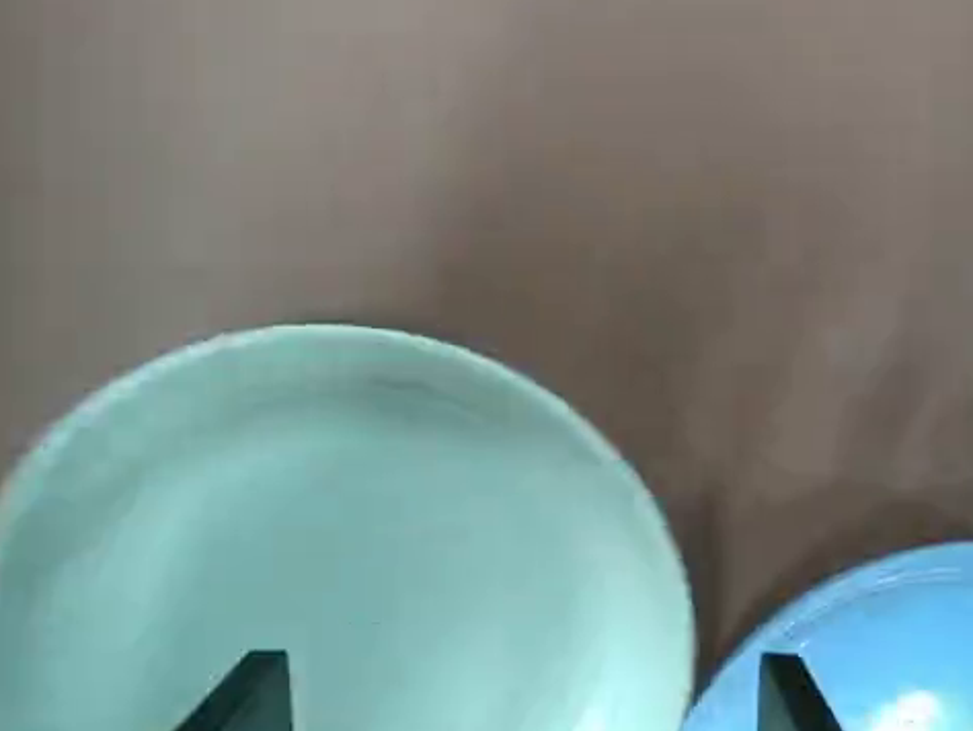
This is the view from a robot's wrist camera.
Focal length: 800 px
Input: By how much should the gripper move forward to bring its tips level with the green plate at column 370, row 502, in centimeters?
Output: Around 8.5 cm to go.
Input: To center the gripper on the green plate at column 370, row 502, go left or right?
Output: Left, as far as I can tell.
